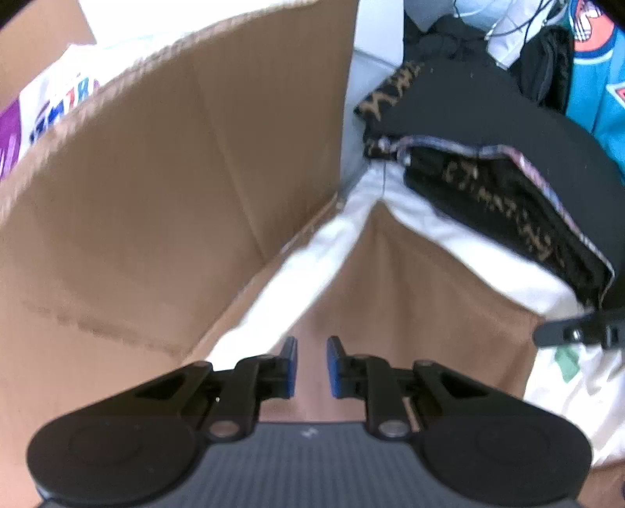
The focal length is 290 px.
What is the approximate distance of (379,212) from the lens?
0.855ft

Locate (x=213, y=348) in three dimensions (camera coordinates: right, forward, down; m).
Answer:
(-0.075, 0.206, 0.062)

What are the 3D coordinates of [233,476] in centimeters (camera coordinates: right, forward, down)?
(-1.4, 4.0, 3.7)

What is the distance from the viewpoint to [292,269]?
0.226 m

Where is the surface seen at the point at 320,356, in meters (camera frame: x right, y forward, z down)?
(0.006, 0.201, 0.064)

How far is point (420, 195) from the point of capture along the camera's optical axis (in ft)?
0.920

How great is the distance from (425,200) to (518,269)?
0.120 metres

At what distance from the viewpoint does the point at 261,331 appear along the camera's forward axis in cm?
20.9

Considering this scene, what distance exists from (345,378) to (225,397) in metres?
0.044

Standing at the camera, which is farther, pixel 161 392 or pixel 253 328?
pixel 253 328

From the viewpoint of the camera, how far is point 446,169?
0.222 m

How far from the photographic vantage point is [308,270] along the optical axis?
225mm

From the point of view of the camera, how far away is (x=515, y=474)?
34 millimetres

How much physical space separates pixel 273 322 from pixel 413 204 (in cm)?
18.2

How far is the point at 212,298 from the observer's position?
0.215 meters

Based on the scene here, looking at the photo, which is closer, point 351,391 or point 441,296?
point 351,391

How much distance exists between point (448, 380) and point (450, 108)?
0.217 meters

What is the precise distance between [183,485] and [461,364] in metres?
0.201

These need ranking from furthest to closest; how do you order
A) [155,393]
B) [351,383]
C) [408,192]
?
[408,192], [351,383], [155,393]

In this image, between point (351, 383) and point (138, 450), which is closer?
point (138, 450)

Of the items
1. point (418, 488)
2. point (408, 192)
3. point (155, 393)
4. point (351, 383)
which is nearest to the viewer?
point (418, 488)

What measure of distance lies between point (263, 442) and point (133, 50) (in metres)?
0.289

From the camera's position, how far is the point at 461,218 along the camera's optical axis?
25.4cm
